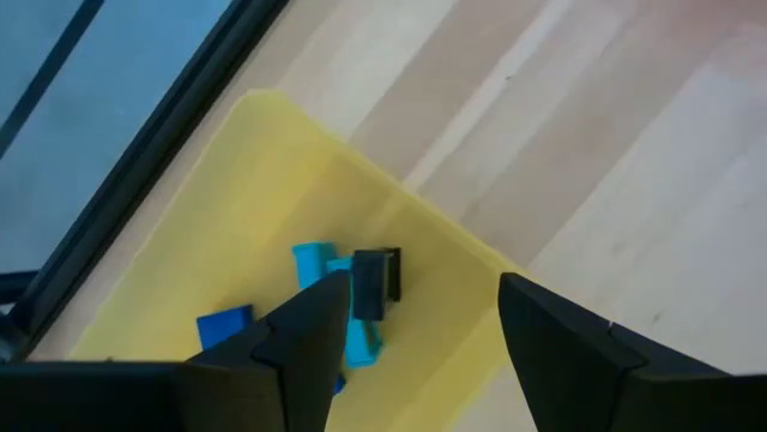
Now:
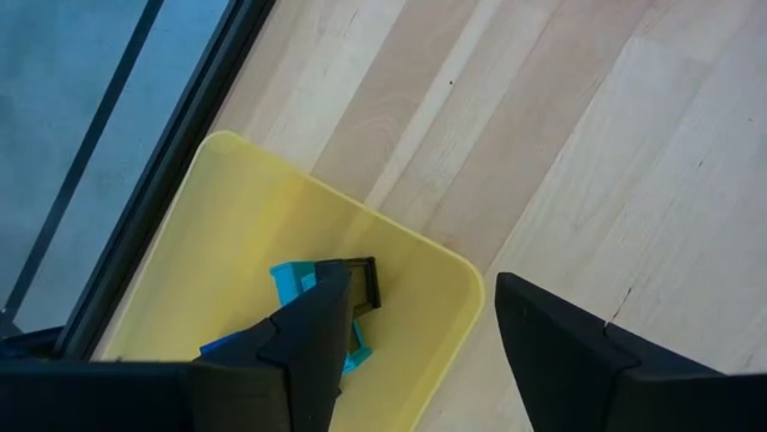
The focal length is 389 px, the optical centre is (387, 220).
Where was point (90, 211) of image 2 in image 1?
[46, 141]
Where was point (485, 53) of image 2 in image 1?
[550, 52]
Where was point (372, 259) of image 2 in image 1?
[399, 250]
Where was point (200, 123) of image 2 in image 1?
[223, 72]
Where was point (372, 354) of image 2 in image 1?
[386, 349]
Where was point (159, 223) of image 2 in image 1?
[160, 176]
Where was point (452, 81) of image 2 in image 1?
[509, 76]
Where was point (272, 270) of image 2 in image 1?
[295, 249]
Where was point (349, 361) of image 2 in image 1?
[366, 355]
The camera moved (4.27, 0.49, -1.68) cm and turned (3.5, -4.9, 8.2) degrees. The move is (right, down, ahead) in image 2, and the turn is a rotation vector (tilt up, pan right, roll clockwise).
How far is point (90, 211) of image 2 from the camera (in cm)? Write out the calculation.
Same point in image 1: (46, 141)
Lens distortion: small
With the camera's turn undone = (46, 141) rotated by (-3.5, 4.9, -8.2) degrees = (97, 213)
Shift in x = 97 - 90 = 7 px, too small to triangulate
Depth ≈ 148.4 cm
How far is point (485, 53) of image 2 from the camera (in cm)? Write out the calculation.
Same point in image 1: (550, 52)
Lens distortion: small
With the camera's turn undone = (550, 52) rotated by (-3.5, 4.9, -8.2) degrees = (561, 50)
Shift in x = 561 - 485 = 76 px
Pixels from centre = 561 - 387 = 174 px
Depth = (focal length * move right - pixels from centre * move ahead) / shift = (389 * 4.27 - 174 * (-1.68)) / 76 = (1661.03 - (-292.32)) / 76 = 1953.35 / 76 = 25.7 cm
